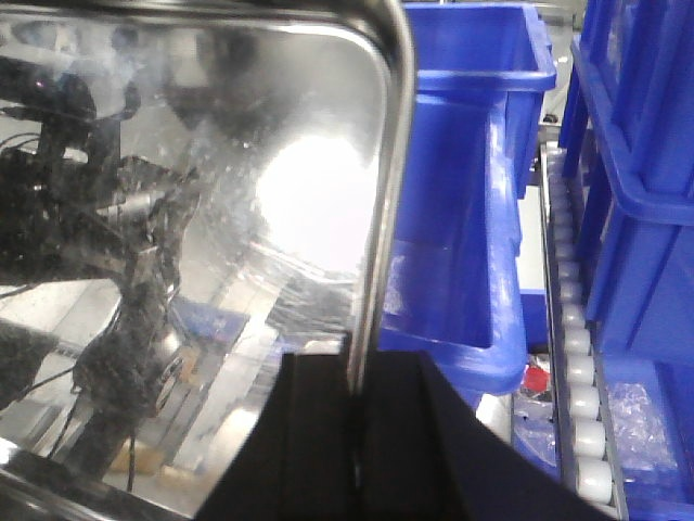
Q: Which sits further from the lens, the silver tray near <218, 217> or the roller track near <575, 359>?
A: the roller track
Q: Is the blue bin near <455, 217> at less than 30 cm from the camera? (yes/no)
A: no
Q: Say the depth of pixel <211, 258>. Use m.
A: 0.205 m
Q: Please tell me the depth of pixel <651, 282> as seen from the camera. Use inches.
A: 17.1 in
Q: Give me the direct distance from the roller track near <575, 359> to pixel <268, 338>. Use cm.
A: 38.9 cm
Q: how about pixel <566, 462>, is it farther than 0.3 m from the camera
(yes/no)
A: yes
